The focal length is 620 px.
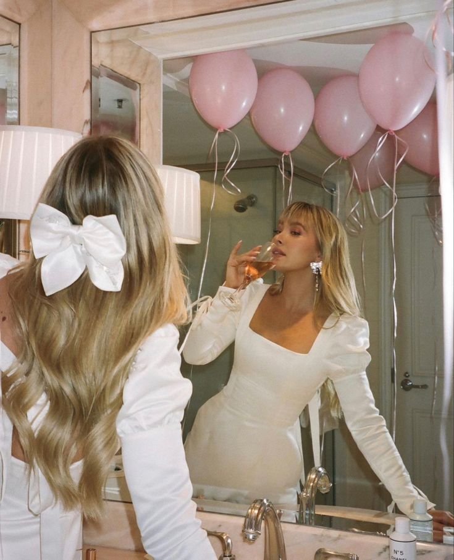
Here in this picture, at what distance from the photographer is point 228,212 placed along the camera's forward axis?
1.51 m

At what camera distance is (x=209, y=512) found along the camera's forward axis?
1.49 metres

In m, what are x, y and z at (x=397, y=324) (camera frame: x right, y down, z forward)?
(0.37, 0.10, 1.34)

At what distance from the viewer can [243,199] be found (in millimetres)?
1490

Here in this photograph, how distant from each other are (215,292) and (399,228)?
18.3 inches

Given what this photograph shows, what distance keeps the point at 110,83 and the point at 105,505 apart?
3.67 ft

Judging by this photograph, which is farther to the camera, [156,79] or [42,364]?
[156,79]

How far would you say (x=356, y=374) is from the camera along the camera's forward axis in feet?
4.50

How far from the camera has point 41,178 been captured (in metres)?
1.46

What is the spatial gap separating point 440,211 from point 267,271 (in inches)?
15.9

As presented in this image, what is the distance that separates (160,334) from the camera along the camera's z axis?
1.02 metres

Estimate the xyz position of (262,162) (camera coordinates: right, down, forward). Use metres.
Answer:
(0.08, -0.28, 1.47)

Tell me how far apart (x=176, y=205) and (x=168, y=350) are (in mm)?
589

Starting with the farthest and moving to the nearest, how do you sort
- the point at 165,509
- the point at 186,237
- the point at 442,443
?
the point at 186,237 > the point at 442,443 > the point at 165,509

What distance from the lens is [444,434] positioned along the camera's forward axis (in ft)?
4.19

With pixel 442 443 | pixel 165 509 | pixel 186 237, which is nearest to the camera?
pixel 165 509

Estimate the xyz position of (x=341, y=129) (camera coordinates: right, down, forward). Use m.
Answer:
(0.26, -0.34, 1.39)

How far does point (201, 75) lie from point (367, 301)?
693 millimetres

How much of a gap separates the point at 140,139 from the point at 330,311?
701 millimetres

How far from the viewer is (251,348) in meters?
1.47

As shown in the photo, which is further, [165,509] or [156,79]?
[156,79]

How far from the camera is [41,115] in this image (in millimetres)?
1747
